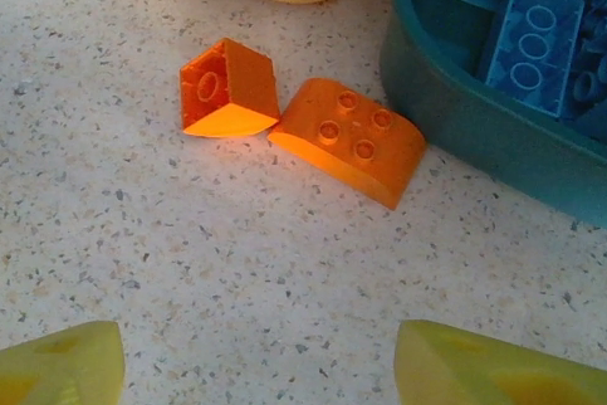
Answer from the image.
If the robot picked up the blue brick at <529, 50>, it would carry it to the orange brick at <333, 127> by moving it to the left in the frame.
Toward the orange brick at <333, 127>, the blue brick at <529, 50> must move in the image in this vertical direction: down.
